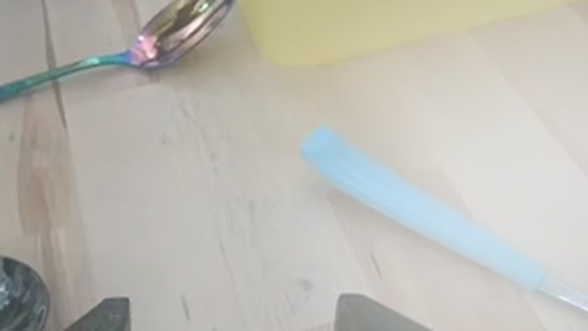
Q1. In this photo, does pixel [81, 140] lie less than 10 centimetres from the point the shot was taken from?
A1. No.

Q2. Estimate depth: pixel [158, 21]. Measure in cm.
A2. 28.6

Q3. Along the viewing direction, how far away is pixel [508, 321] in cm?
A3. 21.1

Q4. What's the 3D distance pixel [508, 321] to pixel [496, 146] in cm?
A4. 7.3

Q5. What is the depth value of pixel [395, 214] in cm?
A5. 22.7

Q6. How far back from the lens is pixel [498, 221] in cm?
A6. 23.6

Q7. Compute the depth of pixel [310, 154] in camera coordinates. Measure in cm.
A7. 23.4

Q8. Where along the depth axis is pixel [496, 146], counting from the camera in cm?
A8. 25.8

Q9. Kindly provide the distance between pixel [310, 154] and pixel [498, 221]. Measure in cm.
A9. 6.7

